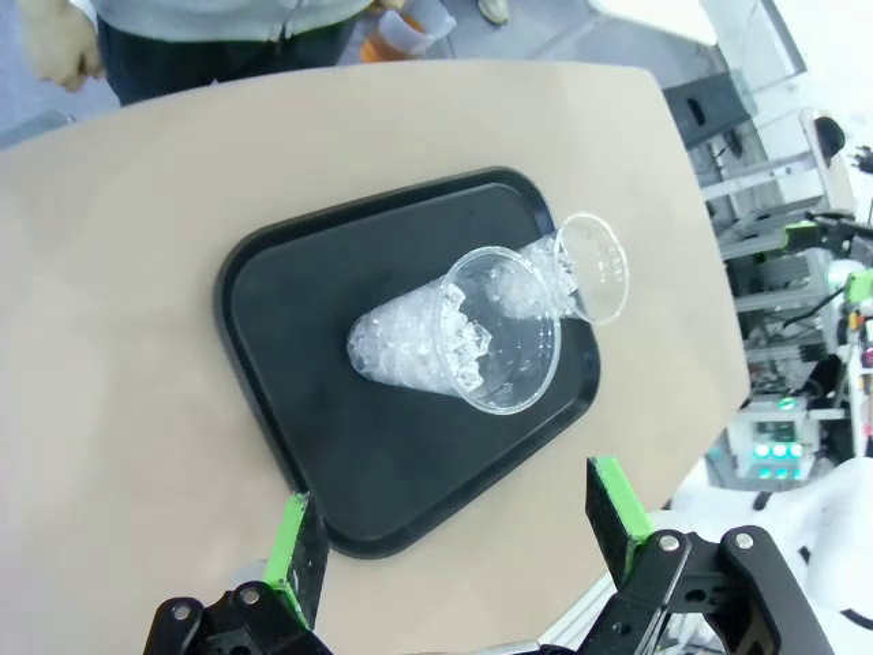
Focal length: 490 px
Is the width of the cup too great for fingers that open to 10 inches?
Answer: No.
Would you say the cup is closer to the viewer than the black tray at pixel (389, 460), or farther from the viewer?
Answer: Closer.
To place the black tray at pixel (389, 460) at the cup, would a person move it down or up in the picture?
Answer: Up.
